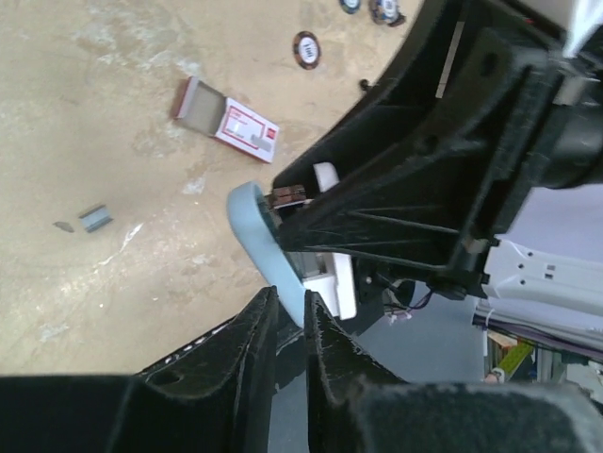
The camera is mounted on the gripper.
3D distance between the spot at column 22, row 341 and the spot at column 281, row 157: 0.278m
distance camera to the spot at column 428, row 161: 0.149m
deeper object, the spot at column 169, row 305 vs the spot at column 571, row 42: the spot at column 169, row 305
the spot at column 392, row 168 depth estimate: 0.157m
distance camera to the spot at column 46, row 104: 0.285m
